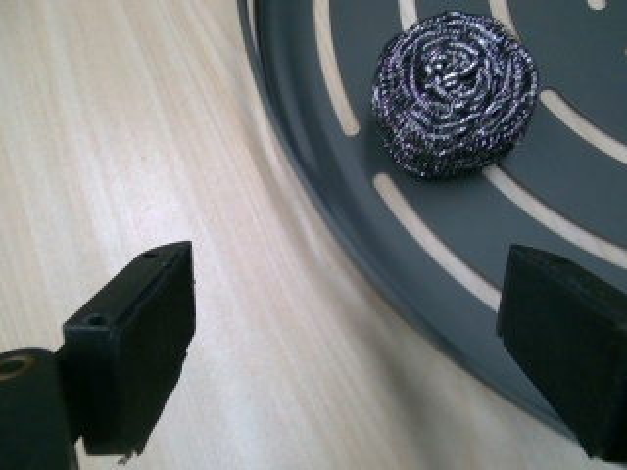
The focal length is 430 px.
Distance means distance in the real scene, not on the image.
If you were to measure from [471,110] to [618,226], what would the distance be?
7.8 cm

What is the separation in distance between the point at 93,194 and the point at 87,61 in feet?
0.234

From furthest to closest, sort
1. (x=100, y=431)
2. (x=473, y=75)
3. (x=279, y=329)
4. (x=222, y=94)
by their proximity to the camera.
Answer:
1. (x=222, y=94)
2. (x=279, y=329)
3. (x=473, y=75)
4. (x=100, y=431)

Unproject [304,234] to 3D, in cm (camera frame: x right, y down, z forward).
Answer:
(-0.4, 0.0, 18.4)

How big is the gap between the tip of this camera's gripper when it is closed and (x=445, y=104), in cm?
7.6

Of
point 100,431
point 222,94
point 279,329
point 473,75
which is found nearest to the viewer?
point 100,431

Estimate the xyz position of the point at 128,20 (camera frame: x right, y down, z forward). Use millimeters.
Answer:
(-95, -110, 214)

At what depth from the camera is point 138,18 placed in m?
0.214

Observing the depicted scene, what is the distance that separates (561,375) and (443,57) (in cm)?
11.3

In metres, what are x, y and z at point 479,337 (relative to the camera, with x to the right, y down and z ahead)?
(0.064, 0.040, 0.166)

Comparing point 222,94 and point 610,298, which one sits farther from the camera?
point 222,94

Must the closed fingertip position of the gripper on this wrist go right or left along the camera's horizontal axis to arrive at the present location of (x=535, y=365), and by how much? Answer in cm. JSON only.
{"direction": "right", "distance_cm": 3.7}

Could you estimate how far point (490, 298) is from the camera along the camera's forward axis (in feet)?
0.556

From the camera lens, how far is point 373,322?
0.572ft

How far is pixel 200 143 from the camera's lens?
197 mm

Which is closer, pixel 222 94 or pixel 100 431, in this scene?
pixel 100 431

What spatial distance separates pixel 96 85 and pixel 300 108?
0.106 metres

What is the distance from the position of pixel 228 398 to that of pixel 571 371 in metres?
0.137

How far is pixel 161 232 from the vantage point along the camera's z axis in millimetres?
192

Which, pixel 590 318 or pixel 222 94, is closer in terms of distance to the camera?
pixel 590 318

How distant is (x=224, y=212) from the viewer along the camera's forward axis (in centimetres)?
19.0

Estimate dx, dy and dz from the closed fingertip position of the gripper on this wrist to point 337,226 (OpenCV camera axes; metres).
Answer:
(0.004, -0.012, 0.064)

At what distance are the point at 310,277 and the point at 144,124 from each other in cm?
11.0

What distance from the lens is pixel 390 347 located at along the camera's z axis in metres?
0.172

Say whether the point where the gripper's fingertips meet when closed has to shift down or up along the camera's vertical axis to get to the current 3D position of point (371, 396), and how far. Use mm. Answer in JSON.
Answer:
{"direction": "down", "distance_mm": 56}

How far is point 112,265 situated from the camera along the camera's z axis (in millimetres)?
192

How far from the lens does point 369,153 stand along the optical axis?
0.185m
